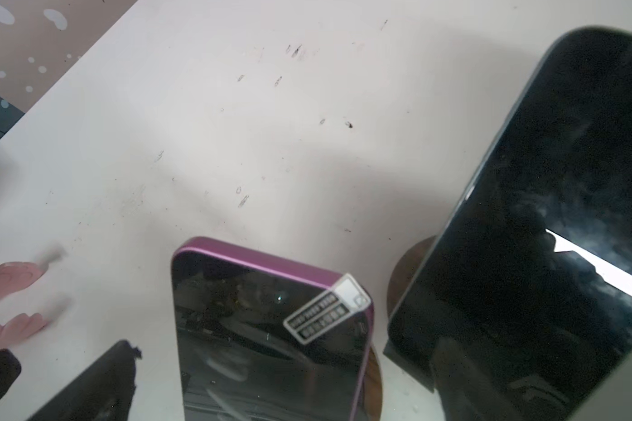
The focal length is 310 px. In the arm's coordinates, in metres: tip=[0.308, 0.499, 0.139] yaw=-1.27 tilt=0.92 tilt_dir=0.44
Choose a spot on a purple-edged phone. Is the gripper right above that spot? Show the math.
Purple-edged phone: at (272, 395)
Going straight down, the gripper lands at: (289, 352)
Gap right in the picture ≈ -0.011 m
Gap up in the picture ≈ -0.014 m
Picture right, in the arm's axes = (cos(yaw), sin(yaw)) = (cos(-1.27), sin(-1.27)) = (0.296, -0.955)
Picture up, in the arm's axes = (-sin(yaw), cos(yaw)) = (0.955, 0.296)
Move = gap right * picture right + gap up * picture up = -0.011 * (0.296, -0.955) + (-0.014) * (0.955, 0.296) = (-0.017, 0.006) m
Goal = tip + move = (0.308, 0.499) + (-0.017, 0.006) = (0.291, 0.505) m
Length of the move = sqrt((-0.017)^2 + 0.006^2) = 0.018 m
Lined up (within 0.02 m)? 0.018 < 0.02, so yes
